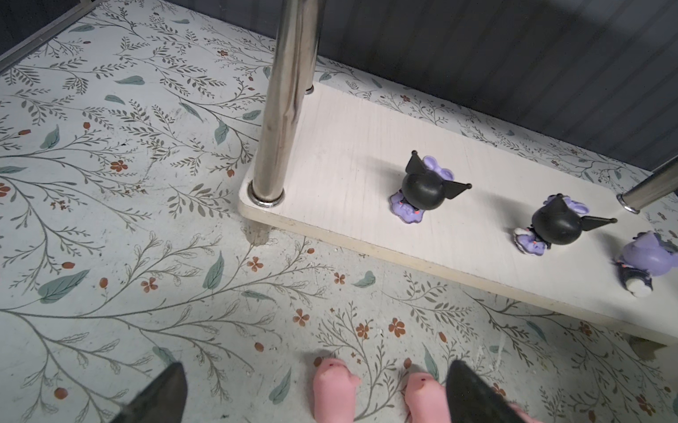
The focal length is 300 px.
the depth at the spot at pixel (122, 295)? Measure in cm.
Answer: Somewhere near 22.2 cm.
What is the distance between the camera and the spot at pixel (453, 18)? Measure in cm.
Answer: That's 51.9 cm.
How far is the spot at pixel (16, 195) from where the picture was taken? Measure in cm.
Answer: Somewhere near 23.4 cm.
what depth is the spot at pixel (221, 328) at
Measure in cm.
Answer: Roughly 23.5 cm from the viewpoint.
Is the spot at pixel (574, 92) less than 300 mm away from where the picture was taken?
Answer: no
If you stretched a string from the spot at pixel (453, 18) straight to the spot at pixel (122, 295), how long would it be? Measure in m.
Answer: About 0.595 m apart.
